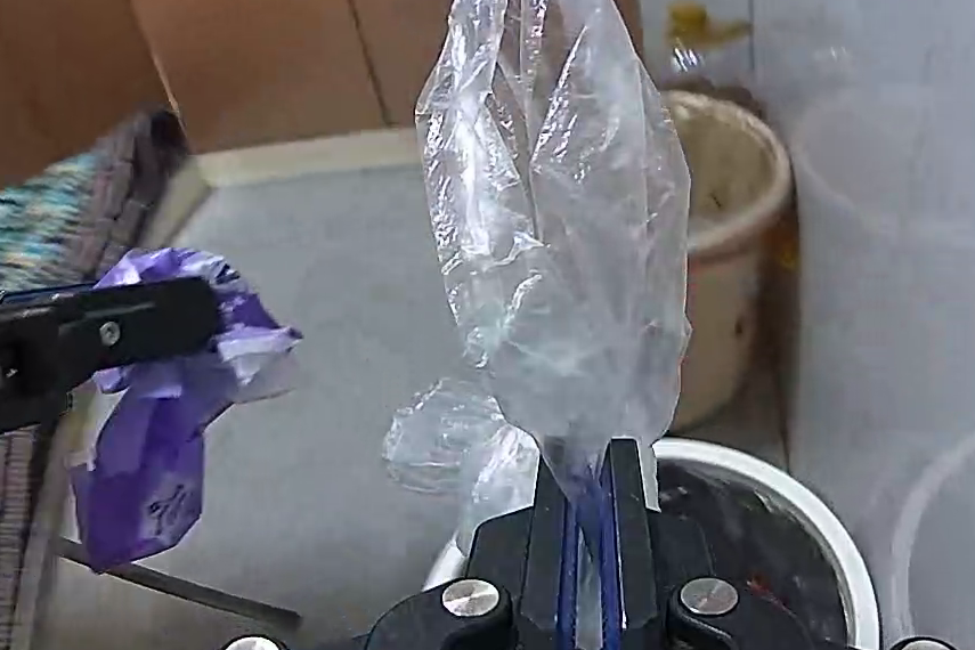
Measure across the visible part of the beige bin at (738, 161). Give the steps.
Actual size ≈ 30.4 cm
Edge pixels: (727, 101), (734, 393)
Apparent size = √((734 − 727)² + (393 − 101)²) = 292 px
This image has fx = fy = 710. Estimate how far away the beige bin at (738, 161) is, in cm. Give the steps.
Depth = focal length × actual size / apparent size = 710 × 30.4 / 292 = 73.9 cm
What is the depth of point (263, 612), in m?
0.60
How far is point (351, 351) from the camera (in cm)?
90.4
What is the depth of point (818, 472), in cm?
53.3
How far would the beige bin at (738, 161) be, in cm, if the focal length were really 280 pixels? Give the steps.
Depth = focal length × actual size / apparent size = 280 × 30.4 / 292 = 29.2 cm
